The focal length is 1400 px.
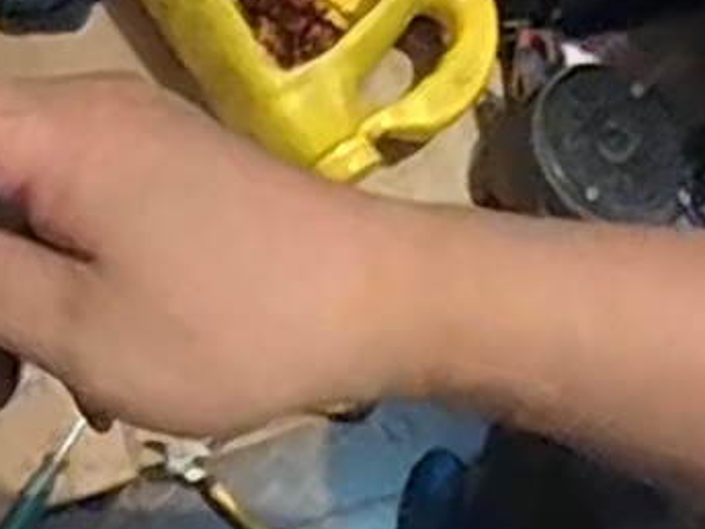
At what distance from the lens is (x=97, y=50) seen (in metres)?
0.84

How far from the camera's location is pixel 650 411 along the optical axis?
29.5 centimetres

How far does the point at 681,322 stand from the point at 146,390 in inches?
4.32

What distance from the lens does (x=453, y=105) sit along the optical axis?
81.3 centimetres

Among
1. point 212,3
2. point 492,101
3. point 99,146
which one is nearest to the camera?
point 99,146

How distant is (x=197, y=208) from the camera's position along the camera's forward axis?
0.28 meters

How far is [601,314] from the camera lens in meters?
0.29

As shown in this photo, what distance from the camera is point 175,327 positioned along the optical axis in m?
0.28

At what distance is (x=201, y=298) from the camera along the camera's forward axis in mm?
278

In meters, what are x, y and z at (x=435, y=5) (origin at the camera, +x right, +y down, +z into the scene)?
(0.049, -0.154, 0.829)

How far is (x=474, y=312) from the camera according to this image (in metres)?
0.29

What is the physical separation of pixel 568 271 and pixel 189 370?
3.18 inches

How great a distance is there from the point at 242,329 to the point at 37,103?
6.1 centimetres

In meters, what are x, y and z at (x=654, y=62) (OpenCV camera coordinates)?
(0.197, -0.132, 0.923)

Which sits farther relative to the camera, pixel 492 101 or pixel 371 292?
pixel 492 101

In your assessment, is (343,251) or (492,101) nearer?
(343,251)

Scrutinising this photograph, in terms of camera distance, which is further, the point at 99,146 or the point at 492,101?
the point at 492,101

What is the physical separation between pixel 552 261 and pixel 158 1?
522 mm

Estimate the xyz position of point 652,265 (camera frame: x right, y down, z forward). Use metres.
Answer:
(0.062, 0.000, 0.295)

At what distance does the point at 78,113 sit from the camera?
0.914ft

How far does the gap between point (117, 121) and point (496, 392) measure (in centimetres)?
9.5

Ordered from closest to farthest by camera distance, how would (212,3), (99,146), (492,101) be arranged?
(99,146), (212,3), (492,101)

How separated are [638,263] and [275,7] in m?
0.58
